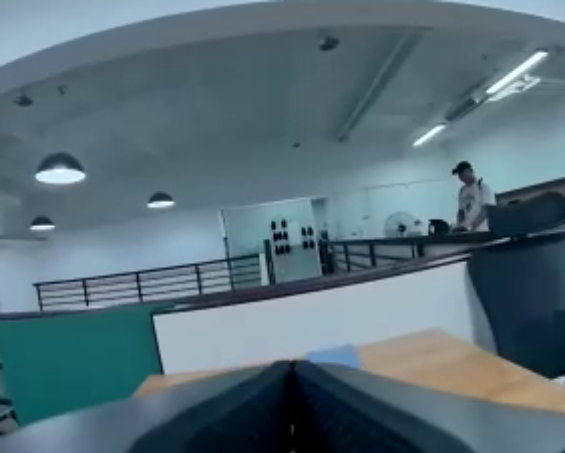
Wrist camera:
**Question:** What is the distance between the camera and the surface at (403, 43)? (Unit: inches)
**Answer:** ~116.8 inches.

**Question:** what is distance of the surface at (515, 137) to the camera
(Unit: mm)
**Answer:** ~3989 millimeters.

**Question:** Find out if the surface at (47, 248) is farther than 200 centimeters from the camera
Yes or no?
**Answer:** Yes.

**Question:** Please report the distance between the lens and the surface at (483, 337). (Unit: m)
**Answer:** ~0.954 meters.

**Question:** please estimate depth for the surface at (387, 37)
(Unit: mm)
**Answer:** ~2903 millimeters.

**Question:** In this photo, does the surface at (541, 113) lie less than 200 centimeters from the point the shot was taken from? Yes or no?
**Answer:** No.

